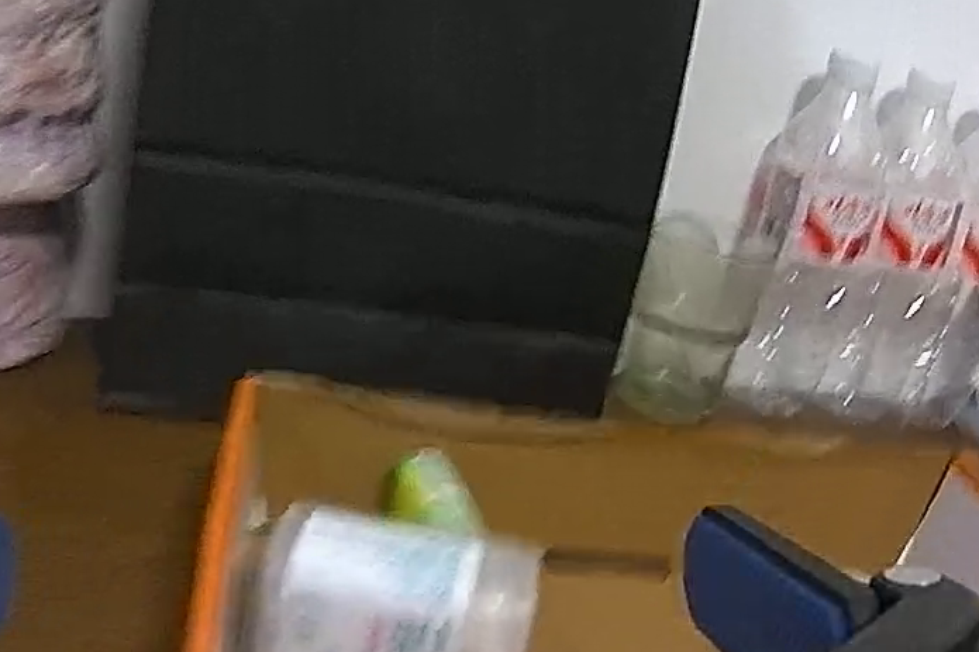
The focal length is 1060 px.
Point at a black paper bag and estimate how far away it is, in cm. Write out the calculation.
Position in the image: (423, 23)
Opposite edges: (144, 61), (665, 155)
Apparent size = sqrt((665 - 144)^2 + (155 - 61)^2) = 529 px
Actual size: about 24.9 cm
Depth = focal length * actual size / apparent size = 1060 * 24.9 / 529 = 49.9 cm
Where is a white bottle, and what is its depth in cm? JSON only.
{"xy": [814, 200], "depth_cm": 57.4}
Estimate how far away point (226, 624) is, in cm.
28.7
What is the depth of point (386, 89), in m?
0.481
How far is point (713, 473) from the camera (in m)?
0.423
